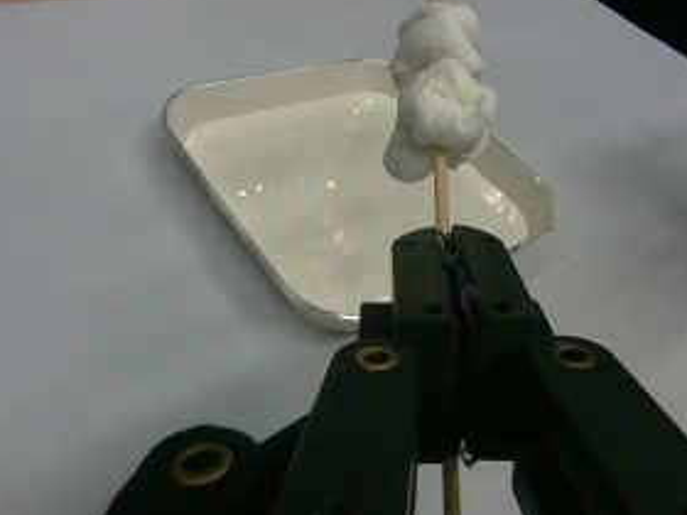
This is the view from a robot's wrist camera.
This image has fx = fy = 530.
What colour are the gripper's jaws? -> Black
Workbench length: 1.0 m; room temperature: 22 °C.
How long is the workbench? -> The workbench is 1.0 m long.
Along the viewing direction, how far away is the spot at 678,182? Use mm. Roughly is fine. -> Approx. 322 mm
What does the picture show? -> A black gripper holds a thin wooden stick with lumpy white pieces on it, near a shallow tray on a pale surface.
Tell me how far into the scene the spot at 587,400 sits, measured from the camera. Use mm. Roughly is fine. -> Approx. 60 mm
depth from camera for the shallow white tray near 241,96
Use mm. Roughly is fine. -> Approx. 274 mm
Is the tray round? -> No, the tray has straight sides with rounded corners.
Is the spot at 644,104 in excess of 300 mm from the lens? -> Yes
